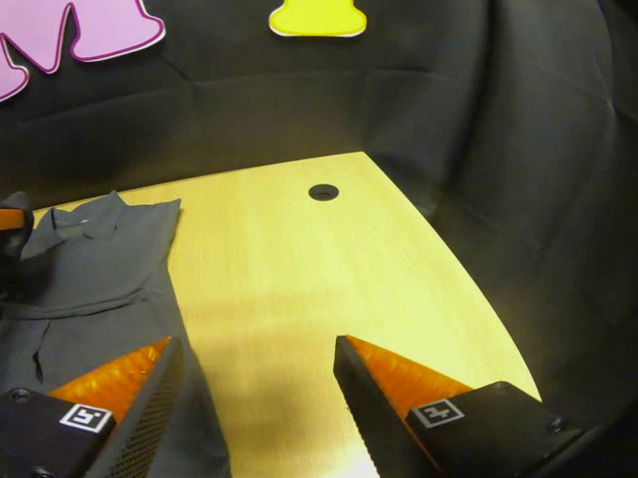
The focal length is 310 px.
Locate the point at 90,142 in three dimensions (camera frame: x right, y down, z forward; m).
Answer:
(-0.406, -0.196, 0.404)

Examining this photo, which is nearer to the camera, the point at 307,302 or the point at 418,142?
the point at 307,302

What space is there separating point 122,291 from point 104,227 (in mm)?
199

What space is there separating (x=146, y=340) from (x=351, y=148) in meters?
0.554

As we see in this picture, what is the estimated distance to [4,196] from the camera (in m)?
0.406

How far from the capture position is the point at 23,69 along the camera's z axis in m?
0.216

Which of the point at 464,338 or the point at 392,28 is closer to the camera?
the point at 464,338

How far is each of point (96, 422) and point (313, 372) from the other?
0.255 meters

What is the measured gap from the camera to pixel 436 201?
2.244ft

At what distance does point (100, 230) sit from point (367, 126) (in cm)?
56.9

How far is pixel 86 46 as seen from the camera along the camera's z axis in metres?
0.250

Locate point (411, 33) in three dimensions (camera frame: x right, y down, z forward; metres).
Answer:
(0.194, -0.399, 0.402)

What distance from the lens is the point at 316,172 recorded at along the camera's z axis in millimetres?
580

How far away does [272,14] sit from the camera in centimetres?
32.2

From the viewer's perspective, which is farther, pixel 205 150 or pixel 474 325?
pixel 205 150

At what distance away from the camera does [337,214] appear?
0.482m

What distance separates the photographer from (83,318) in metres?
0.302

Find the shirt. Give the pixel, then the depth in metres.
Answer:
[89,292], 0.327 metres
